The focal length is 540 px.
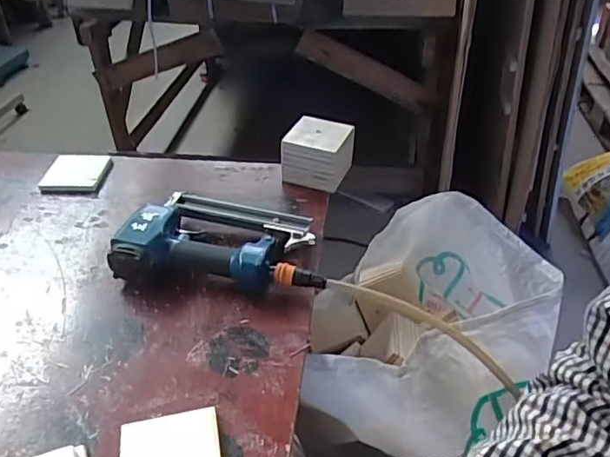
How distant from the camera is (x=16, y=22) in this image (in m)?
2.239

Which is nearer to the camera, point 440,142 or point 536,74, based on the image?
point 536,74

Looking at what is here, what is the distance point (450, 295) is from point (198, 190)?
425 mm

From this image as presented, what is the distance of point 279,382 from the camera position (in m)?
0.571

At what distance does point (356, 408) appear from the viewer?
62.9cm

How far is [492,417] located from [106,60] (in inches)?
51.88

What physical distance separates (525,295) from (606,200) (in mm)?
1106

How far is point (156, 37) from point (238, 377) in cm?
115.5

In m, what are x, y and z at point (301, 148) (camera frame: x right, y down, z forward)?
(-0.006, -0.121, 0.808)

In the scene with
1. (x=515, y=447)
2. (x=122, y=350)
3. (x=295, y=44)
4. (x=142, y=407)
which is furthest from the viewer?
(x=295, y=44)

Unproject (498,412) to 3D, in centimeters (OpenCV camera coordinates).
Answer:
(23.9, 22.7, 66.3)

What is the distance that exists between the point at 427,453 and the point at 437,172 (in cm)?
133.7

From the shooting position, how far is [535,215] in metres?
1.672

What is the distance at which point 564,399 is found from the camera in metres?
0.343

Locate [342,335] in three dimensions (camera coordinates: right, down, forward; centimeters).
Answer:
(6.0, 16.9, 84.7)

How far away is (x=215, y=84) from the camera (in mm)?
2373

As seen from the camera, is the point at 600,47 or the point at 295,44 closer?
the point at 295,44

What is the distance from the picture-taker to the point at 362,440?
25.60 inches

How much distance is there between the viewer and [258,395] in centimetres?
56.1

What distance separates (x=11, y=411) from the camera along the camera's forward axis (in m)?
0.545

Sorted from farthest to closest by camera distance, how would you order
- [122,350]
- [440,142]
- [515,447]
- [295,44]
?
[440,142] > [295,44] > [122,350] > [515,447]

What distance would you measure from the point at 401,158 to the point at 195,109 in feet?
3.770

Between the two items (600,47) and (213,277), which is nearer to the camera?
(213,277)
